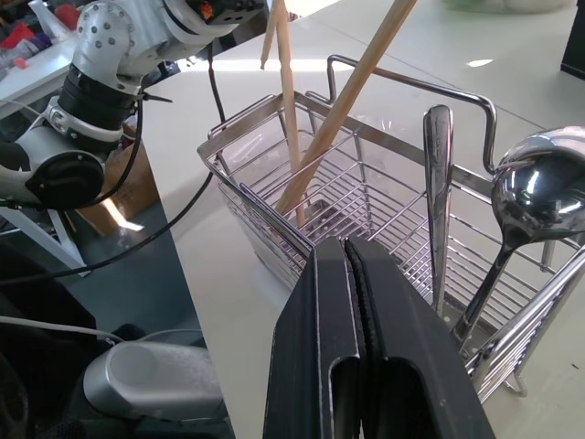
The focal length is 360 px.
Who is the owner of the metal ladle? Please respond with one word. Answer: Unknown
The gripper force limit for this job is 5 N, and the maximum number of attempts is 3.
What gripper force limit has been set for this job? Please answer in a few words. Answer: The limit is 5 N.
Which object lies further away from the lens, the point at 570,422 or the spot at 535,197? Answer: the point at 570,422
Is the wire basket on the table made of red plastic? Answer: No, it is silver-coloured metal.
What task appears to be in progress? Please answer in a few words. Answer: Handling utensils in a wire basket.
